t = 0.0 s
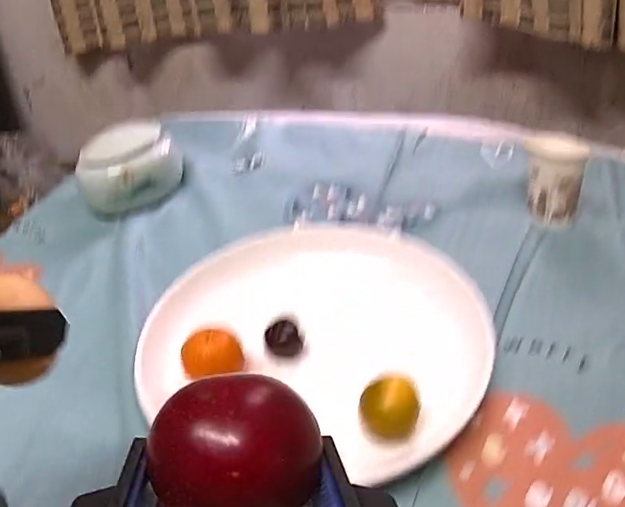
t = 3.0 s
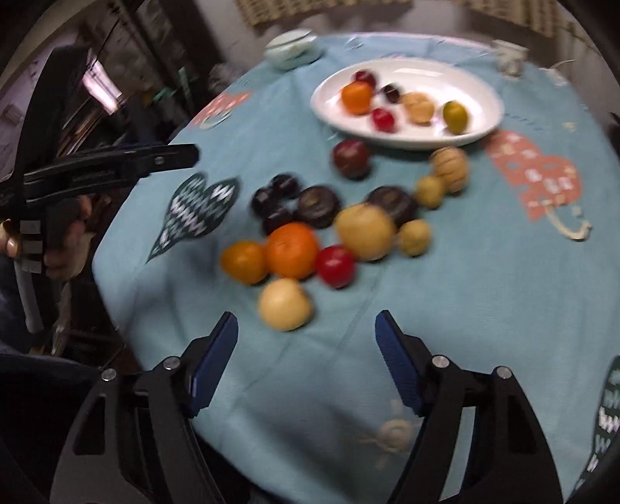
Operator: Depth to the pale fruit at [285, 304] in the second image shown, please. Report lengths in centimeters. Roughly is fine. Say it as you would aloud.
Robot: sixteen centimetres
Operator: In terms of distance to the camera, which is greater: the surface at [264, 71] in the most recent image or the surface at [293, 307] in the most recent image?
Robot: the surface at [264, 71] in the most recent image
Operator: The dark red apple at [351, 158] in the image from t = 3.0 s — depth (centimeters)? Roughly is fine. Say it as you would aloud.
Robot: twenty centimetres
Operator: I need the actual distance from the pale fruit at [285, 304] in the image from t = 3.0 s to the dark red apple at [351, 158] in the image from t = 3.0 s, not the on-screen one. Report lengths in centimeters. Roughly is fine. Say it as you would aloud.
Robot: fourteen centimetres
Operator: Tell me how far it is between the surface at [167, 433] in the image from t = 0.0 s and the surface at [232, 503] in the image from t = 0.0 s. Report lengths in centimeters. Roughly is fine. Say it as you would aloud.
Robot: two centimetres
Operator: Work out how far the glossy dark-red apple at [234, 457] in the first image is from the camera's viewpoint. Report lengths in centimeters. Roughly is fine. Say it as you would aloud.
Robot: nine centimetres
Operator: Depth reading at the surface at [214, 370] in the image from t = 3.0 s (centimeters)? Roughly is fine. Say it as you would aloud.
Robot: eight centimetres
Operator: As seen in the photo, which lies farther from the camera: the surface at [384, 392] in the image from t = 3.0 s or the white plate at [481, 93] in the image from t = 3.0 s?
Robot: the white plate at [481, 93] in the image from t = 3.0 s
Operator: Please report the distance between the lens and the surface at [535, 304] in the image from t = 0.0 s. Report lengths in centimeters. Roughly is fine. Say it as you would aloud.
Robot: thirty-eight centimetres
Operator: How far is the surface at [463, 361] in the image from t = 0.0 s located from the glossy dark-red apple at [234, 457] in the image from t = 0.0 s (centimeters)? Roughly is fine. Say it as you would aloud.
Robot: twenty-six centimetres
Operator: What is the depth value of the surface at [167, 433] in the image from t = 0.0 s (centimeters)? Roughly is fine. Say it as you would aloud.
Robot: nine centimetres
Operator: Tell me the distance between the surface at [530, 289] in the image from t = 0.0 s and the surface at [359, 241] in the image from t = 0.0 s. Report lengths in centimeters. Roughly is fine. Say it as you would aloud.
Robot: sixteen centimetres
